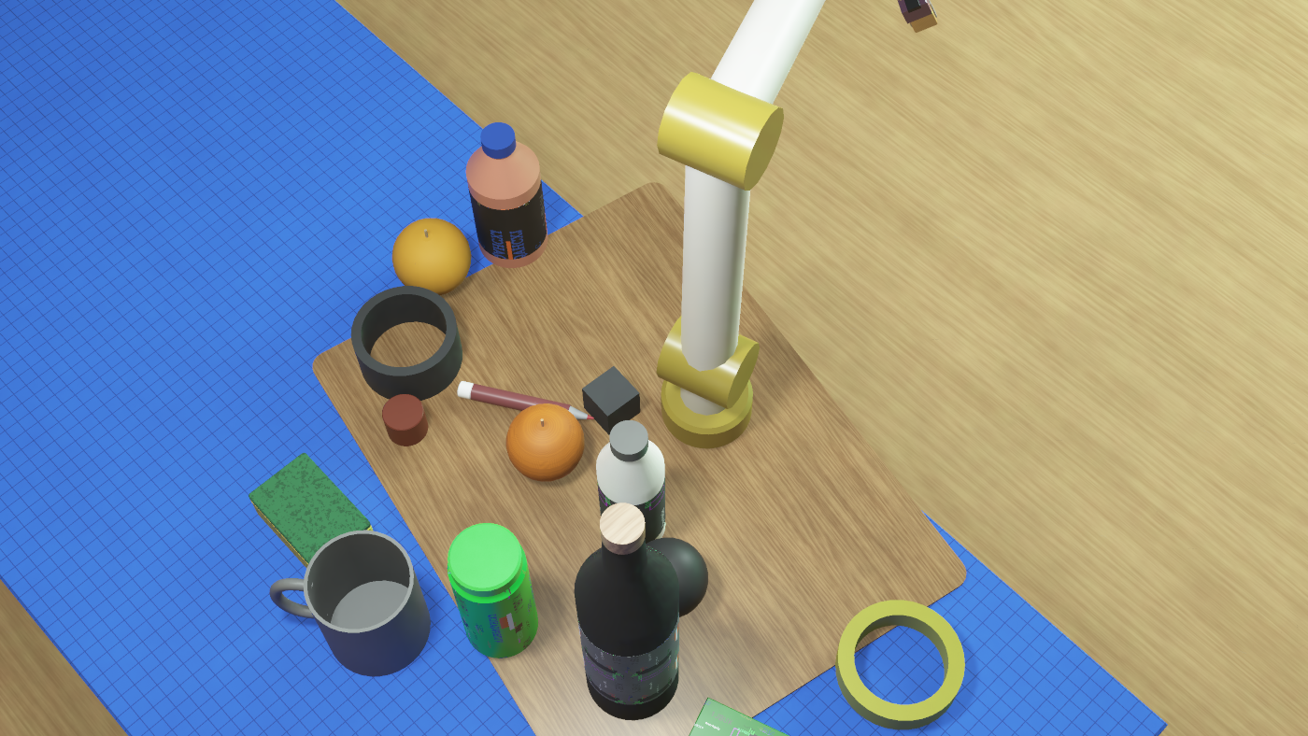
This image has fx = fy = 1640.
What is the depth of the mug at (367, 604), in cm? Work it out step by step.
Actual size ≈ 12.1 cm
Edge pixels: (316, 553), (418, 655)
Size in the image = √((418 - 316)² + (655 - 553)²) = 144 px
Depth = focal length · actual size / size in the image = 1640 · 12.1 / 144 = 137.8 cm
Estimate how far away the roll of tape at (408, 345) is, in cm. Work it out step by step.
Actual size ≈ 10.5 cm
Edge pixels: (389, 288), (426, 398)
Size in the image = √((426 - 389)² + (398 - 288)²) = 116 px
Depth = focal length · actual size / size in the image = 1640 · 10.5 / 116 = 148.4 cm
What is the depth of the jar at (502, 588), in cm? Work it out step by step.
Actual size ≈ 5.8 cm
Edge pixels: (456, 600), (530, 581)
Size in the image = √((530 - 456)² + (600 - 581)²) = 76 px
Depth = focal length · actual size / size in the image = 1640 · 5.8 / 76 = 125.2 cm
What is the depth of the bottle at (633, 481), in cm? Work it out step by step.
Actual size ≈ 5.3 cm
Edge pixels: (597, 481), (664, 481)
Size in the image = 664 - 597 = 67 px
Depth = focal length · actual size / size in the image = 1640 · 5.3 / 67 = 129.7 cm
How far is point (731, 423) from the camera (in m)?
1.420
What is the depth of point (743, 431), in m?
1.448
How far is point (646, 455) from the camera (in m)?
1.283
